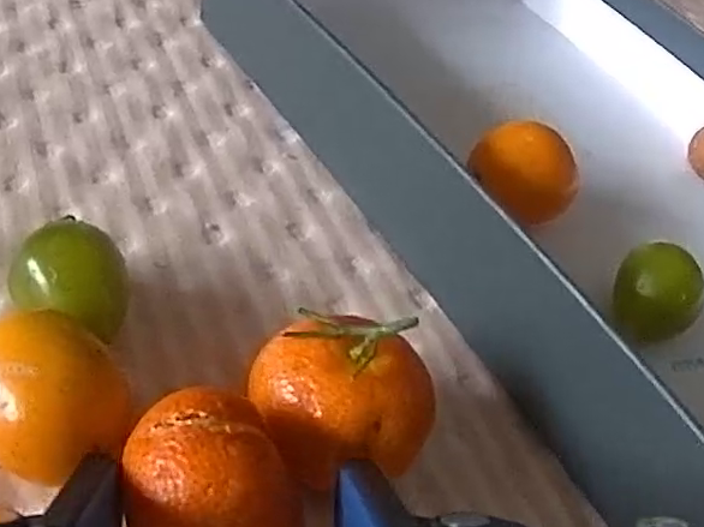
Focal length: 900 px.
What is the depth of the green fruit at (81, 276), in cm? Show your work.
Real span ≈ 2.7 cm
Endpoints: (15, 250), (129, 296)
Span in the image = √((129 − 15)² + (296 − 250)²) = 123 px
Distance from the camera = focal length × real span / span in the image = 900 × 2.7 / 123 = 19.8 cm
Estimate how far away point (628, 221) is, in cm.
27.4
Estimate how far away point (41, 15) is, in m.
0.32
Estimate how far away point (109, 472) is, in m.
0.14
